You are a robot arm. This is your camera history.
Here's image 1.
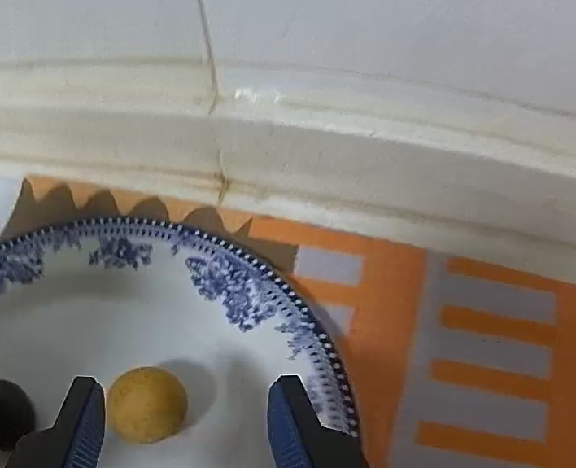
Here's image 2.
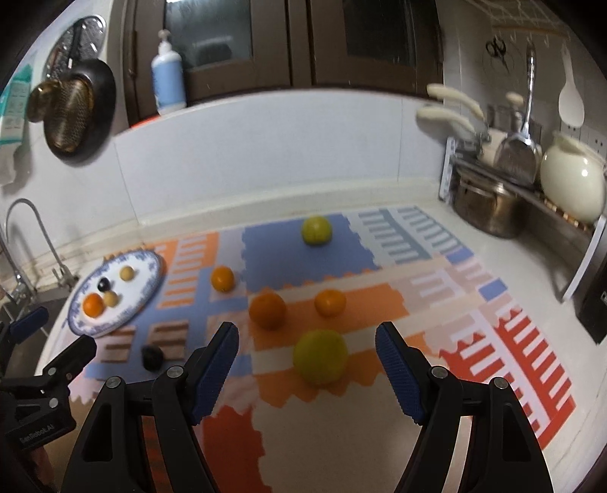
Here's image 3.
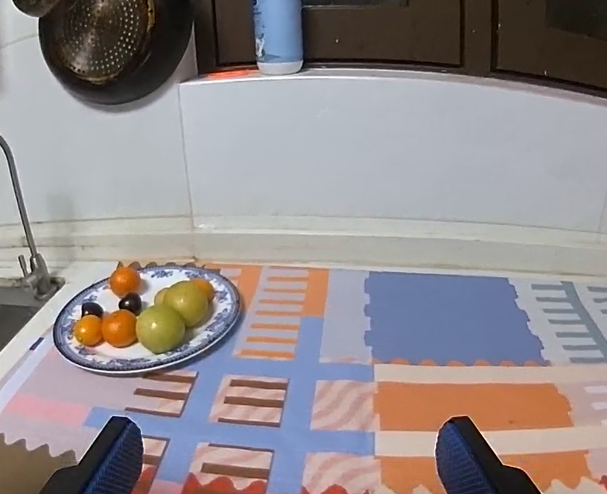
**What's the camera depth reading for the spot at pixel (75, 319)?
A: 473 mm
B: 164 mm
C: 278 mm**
A

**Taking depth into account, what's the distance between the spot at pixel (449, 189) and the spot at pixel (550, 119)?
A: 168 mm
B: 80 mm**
A

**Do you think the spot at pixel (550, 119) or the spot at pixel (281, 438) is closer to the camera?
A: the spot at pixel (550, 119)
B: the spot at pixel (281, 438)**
B

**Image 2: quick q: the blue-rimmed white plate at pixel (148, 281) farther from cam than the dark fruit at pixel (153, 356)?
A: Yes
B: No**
A

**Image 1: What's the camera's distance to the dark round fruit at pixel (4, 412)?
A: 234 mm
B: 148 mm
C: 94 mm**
B

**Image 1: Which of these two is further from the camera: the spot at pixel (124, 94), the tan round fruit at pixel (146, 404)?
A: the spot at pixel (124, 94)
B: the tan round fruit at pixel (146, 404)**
A

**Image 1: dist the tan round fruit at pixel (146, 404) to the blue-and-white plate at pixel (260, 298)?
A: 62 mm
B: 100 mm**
A

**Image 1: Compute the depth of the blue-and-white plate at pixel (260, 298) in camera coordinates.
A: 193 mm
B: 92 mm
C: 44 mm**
A

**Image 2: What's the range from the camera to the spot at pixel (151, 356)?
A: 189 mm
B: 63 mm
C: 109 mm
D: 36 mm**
A

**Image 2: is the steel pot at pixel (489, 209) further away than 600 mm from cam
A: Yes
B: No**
B

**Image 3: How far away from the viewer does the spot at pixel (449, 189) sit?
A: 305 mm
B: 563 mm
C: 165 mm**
B

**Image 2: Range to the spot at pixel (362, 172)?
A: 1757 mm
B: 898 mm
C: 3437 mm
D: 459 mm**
D

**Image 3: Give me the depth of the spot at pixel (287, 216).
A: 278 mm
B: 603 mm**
B

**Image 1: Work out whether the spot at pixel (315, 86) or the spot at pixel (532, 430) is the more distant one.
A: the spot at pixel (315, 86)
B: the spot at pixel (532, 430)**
A

